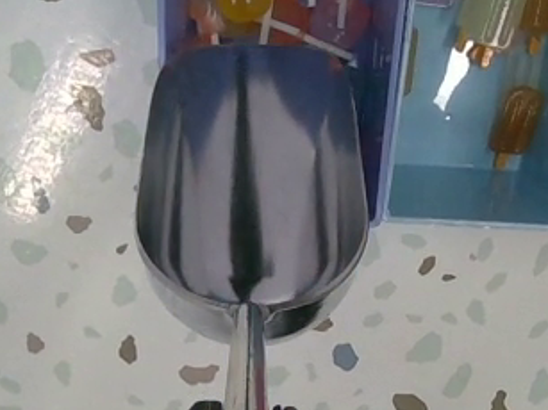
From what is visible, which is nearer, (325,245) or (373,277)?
(325,245)

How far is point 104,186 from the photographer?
0.31m

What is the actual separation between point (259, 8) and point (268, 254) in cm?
13.5

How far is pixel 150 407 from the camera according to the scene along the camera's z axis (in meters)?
0.34

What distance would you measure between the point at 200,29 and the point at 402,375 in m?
0.19

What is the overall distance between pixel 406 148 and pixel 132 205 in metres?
0.12

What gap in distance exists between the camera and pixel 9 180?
304 mm

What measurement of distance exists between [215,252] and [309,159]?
3.1 cm

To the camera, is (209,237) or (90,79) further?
(90,79)

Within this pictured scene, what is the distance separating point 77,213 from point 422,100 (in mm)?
155

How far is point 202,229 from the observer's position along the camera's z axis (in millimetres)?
157

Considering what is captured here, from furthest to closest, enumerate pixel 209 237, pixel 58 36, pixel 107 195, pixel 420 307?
1. pixel 420 307
2. pixel 107 195
3. pixel 58 36
4. pixel 209 237

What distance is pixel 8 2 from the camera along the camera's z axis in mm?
282

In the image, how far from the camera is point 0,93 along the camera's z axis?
29.3 centimetres

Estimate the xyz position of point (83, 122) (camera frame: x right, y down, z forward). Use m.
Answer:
(-0.079, -0.034, 0.297)

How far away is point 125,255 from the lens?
12.44 inches

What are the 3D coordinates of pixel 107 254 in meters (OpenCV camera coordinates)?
(-0.075, 0.023, 0.315)

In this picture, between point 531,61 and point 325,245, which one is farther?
point 531,61

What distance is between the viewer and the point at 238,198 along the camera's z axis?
6.21 inches

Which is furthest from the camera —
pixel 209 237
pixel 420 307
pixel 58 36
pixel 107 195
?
pixel 420 307

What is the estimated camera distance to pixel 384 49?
9.27 inches

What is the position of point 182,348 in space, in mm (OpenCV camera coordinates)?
(-44, 70, 331)

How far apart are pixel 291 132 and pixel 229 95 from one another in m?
0.02
